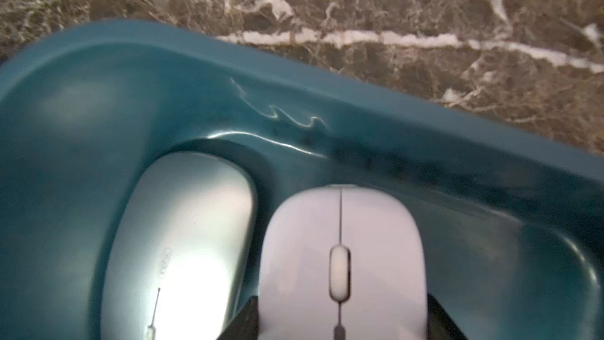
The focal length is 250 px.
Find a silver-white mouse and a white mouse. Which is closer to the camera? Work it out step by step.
Silver-white mouse: pixel (180, 244), depth ≈ 10.5 cm
White mouse: pixel (343, 301), depth ≈ 7.5 cm
Compare the depths: 7.5 < 10.5
Closer: white mouse
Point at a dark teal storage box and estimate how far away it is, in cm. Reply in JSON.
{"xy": [557, 234], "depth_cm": 11.9}
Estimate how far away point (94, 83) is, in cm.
7.3
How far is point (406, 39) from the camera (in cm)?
12.3
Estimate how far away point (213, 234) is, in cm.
10.6
